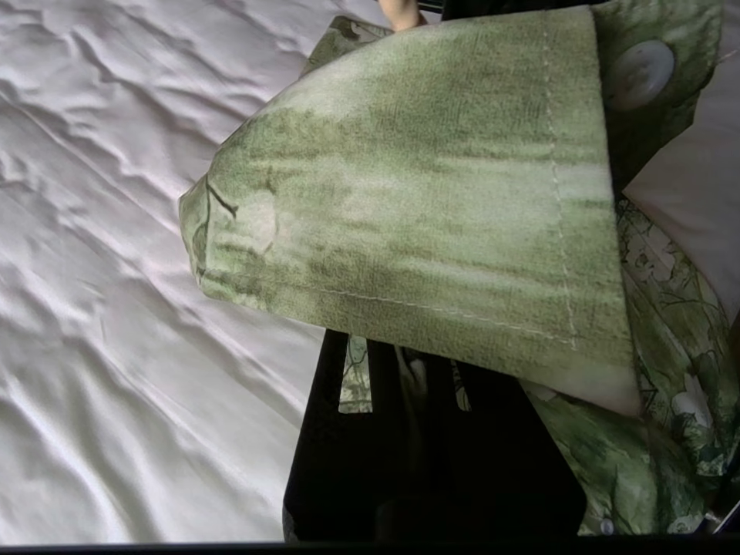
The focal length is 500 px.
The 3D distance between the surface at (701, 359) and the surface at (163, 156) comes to 0.471 metres.
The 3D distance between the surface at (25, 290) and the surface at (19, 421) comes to 0.100 metres.
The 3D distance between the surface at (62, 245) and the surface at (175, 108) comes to 0.152 metres.
